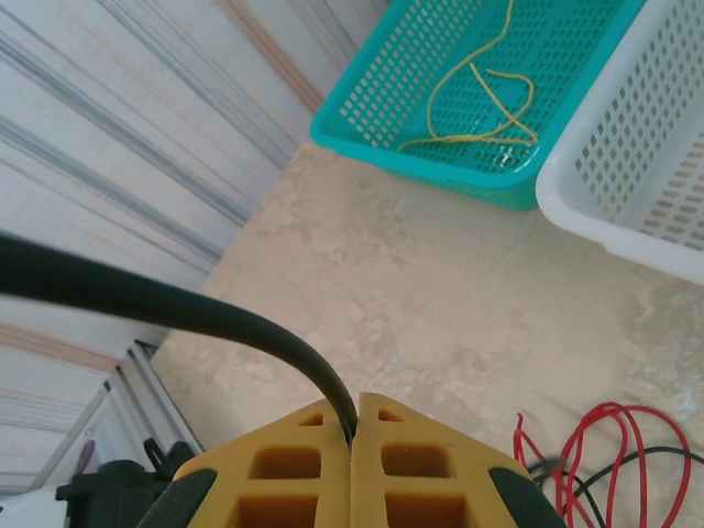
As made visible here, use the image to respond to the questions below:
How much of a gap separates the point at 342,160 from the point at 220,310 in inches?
21.79

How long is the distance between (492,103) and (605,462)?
1.193 feet

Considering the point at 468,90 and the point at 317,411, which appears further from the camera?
the point at 468,90

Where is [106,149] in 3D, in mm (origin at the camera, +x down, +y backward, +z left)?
(-143, -548, 310)

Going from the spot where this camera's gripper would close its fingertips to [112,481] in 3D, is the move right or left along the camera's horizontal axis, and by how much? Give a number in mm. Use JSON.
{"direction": "left", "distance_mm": 196}

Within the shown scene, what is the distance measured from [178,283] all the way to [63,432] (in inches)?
11.02

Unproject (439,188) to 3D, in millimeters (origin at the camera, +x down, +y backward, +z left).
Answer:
(-79, -472, -98)

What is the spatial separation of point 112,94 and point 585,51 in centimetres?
54.3

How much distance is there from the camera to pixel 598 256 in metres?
0.353

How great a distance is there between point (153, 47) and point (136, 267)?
0.980ft

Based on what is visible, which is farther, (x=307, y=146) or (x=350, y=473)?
(x=307, y=146)

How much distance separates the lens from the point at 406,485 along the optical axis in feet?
0.199

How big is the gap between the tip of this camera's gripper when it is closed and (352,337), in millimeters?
360

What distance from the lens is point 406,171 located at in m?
0.368

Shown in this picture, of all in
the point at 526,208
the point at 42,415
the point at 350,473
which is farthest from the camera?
the point at 42,415

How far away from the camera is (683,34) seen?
1.059ft

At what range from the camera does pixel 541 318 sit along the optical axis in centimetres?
35.7

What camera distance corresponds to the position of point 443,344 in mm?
393

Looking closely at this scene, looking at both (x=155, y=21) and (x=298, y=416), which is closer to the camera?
(x=298, y=416)

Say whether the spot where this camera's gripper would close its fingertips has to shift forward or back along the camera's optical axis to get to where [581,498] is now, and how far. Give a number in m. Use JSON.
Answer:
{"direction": "forward", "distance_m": 0.198}

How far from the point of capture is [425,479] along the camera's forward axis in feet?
0.204

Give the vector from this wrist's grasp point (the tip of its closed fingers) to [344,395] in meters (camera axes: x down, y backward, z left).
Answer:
(-0.011, 0.019, 0.001)

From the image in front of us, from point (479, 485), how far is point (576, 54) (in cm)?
50.8

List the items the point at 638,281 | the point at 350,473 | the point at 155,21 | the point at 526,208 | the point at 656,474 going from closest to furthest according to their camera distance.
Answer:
1. the point at 350,473
2. the point at 656,474
3. the point at 638,281
4. the point at 526,208
5. the point at 155,21

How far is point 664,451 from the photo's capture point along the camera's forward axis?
27.9 cm

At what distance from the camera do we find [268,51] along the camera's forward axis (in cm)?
63.7

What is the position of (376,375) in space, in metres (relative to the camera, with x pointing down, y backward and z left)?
(0.110, -0.416, -0.026)
